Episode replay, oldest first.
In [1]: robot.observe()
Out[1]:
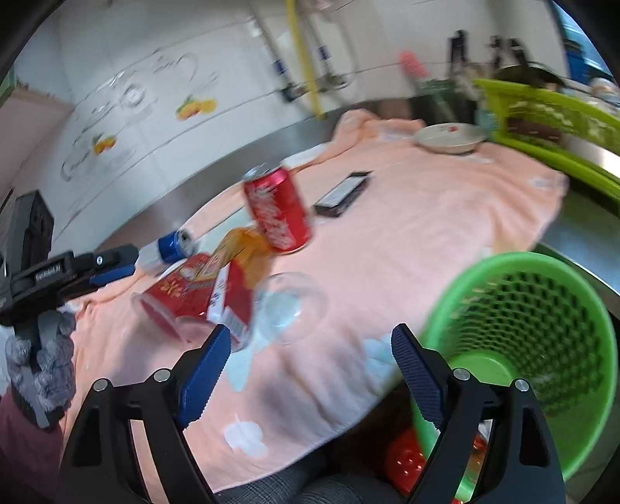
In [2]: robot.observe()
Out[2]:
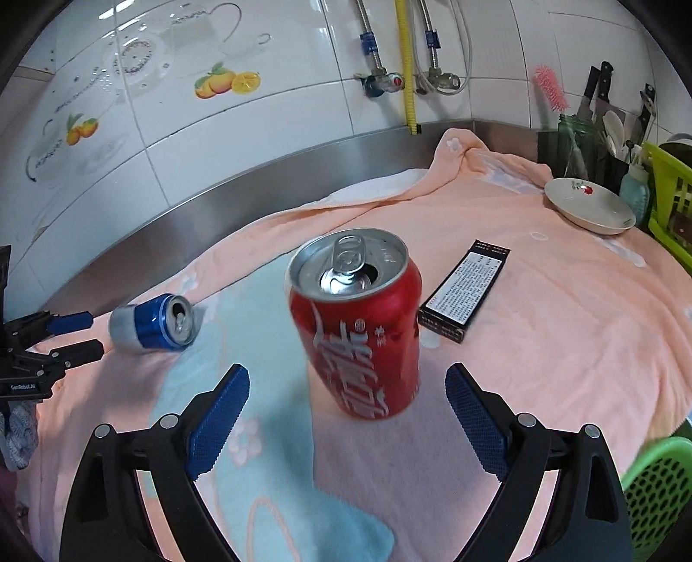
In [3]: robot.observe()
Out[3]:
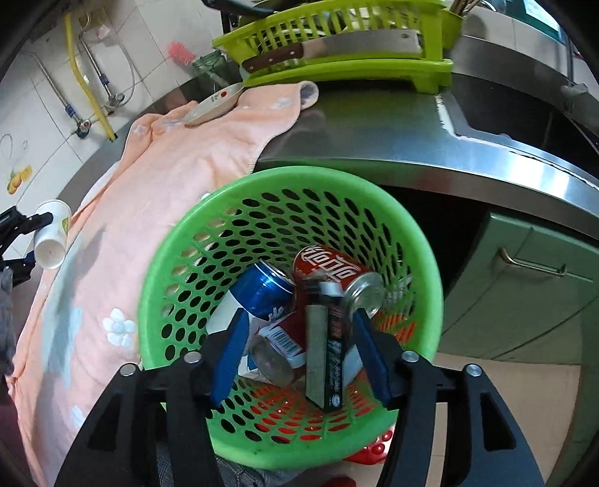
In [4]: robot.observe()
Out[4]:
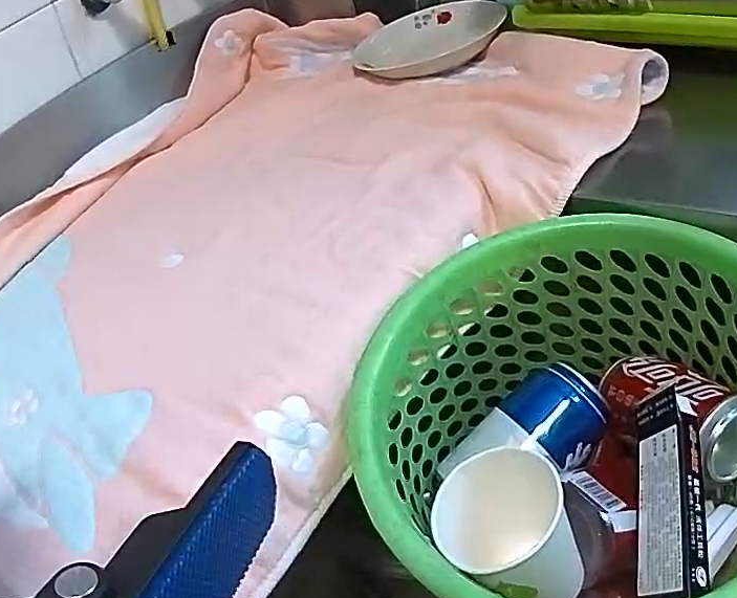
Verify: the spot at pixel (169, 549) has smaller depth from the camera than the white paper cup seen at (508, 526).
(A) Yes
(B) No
A
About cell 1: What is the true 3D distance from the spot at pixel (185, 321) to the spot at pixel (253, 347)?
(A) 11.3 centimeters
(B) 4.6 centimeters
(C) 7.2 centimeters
C
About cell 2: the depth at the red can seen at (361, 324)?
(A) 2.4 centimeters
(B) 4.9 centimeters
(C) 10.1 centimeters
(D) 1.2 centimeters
C
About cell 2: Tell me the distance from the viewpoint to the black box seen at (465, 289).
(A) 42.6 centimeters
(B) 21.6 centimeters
B
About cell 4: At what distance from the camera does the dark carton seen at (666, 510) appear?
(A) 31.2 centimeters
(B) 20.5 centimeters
A
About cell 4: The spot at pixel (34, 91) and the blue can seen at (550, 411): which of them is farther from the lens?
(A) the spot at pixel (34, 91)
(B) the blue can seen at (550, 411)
A
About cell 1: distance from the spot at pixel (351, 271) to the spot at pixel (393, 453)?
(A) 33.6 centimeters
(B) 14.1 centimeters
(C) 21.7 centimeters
A
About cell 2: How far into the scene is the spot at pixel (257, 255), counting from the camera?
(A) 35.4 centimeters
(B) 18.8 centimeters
A
